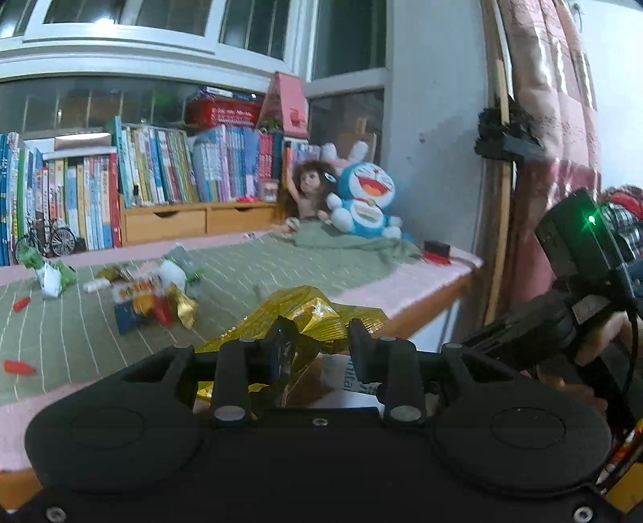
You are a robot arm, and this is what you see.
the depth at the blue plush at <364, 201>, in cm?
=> 78.4 cm
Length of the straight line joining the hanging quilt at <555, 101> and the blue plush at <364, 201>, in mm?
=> 581 mm
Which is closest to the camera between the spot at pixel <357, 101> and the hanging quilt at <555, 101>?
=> the hanging quilt at <555, 101>
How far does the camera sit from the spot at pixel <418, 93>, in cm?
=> 76.2 cm
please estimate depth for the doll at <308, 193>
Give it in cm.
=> 86.1 cm
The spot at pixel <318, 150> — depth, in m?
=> 0.986 m
